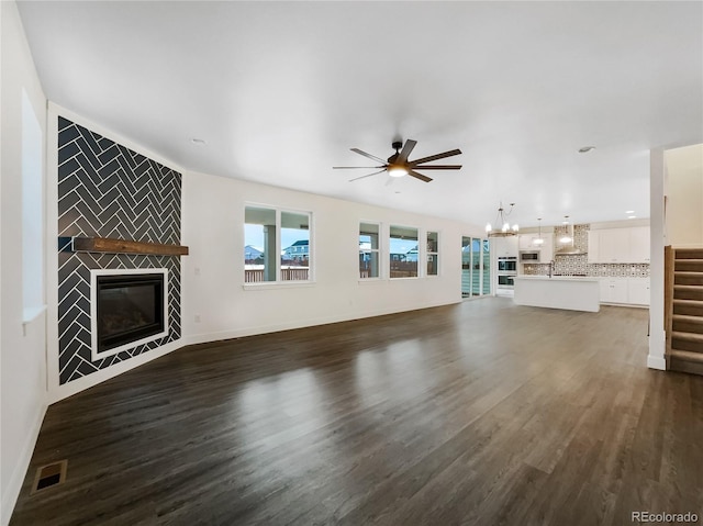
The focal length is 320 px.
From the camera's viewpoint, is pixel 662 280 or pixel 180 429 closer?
pixel 180 429

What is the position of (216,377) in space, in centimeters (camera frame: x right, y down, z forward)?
(-143, 122, 343)

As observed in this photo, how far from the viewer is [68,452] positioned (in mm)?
2086

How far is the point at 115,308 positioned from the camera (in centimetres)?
355

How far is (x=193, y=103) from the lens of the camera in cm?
273

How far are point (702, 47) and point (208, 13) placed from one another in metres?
2.98

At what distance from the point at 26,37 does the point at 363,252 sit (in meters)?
5.95

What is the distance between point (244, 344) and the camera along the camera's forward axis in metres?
4.80

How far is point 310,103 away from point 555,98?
1993 mm

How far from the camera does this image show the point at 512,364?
12.8 feet

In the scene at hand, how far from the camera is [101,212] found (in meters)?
3.28

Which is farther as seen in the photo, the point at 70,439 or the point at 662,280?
the point at 662,280

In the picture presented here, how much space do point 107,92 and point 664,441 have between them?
486 centimetres

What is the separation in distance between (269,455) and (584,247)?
11165mm

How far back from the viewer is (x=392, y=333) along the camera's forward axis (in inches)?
221

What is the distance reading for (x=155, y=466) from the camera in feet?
6.41

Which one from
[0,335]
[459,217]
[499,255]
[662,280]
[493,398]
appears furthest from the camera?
[499,255]

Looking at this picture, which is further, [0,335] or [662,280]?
[662,280]

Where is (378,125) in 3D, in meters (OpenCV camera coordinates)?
(0.26, -1.33, 3.12)

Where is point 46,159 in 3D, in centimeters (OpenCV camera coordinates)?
(-255, -86, 269)

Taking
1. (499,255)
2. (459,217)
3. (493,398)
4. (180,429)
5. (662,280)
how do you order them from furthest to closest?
(499,255) → (459,217) → (662,280) → (493,398) → (180,429)

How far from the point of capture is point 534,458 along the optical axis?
2027 mm

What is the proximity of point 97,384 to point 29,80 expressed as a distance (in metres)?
2.68
